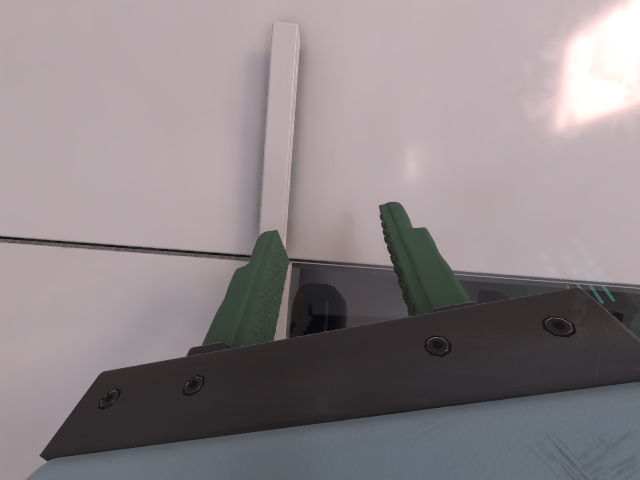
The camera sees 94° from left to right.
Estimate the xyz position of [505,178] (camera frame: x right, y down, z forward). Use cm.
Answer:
(14.5, -4.8, 23.5)

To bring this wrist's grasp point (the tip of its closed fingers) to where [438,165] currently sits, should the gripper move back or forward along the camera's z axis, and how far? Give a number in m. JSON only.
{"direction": "forward", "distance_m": 0.081}

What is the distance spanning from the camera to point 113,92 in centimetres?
22.4

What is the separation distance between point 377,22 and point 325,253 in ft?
0.580

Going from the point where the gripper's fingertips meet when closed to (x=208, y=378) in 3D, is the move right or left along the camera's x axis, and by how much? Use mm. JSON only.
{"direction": "left", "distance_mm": 30}

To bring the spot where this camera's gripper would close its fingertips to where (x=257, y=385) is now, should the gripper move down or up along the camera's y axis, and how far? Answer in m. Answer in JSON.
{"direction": "down", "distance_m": 0.032}

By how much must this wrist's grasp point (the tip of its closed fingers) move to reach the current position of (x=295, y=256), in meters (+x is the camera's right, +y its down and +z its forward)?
(-0.025, 0.016, 0.084)

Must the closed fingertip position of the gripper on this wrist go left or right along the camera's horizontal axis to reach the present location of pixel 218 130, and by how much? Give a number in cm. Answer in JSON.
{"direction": "left", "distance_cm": 8.3}

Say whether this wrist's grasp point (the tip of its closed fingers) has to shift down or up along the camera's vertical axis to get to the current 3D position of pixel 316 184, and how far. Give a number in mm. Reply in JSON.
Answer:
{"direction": "up", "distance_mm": 40}

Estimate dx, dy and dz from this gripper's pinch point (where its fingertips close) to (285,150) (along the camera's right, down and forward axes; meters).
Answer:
(-0.030, -0.059, 0.056)

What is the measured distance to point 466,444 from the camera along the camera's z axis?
4.1cm

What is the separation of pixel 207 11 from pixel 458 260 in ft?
0.876

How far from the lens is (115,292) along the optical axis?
0.776 feet

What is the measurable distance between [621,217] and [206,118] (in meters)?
0.334

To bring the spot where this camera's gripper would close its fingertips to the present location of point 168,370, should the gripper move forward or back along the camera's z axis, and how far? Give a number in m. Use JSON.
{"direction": "back", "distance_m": 0.083}

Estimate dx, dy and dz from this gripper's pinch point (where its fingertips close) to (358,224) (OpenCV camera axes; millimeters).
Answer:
(24, -9, 83)

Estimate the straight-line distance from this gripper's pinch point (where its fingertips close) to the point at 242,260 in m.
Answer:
0.110

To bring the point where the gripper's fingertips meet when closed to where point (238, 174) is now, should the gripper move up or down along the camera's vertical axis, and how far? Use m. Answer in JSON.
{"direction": "up", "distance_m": 0.047}

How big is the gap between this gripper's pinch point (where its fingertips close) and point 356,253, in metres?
0.089

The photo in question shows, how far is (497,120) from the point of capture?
0.231 m
